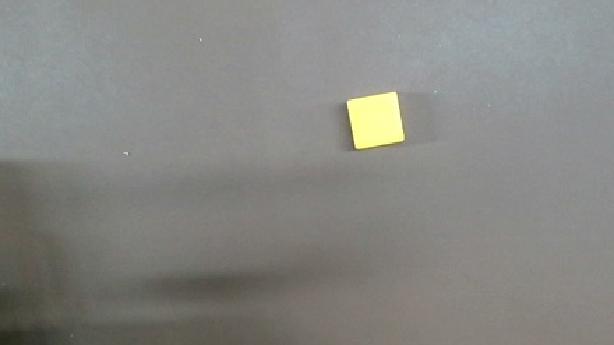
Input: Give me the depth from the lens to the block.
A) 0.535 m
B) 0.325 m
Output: A
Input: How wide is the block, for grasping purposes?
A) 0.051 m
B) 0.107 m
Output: A
